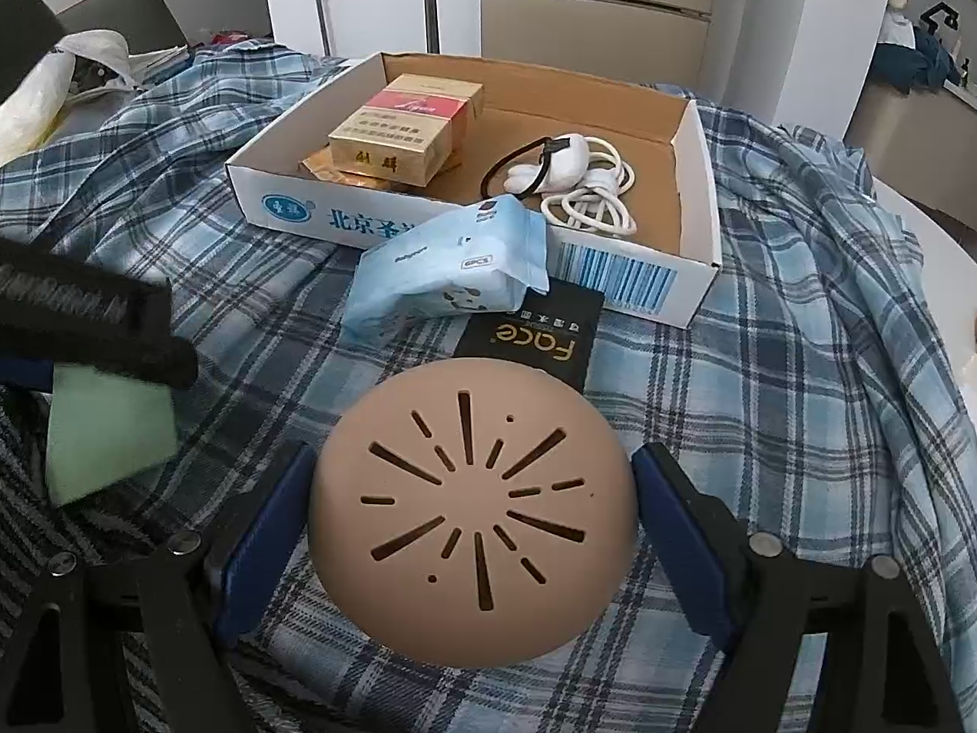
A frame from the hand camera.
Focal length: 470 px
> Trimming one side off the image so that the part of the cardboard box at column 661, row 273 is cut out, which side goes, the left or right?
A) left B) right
B
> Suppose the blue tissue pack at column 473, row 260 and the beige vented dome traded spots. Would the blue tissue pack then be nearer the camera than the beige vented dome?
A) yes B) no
A
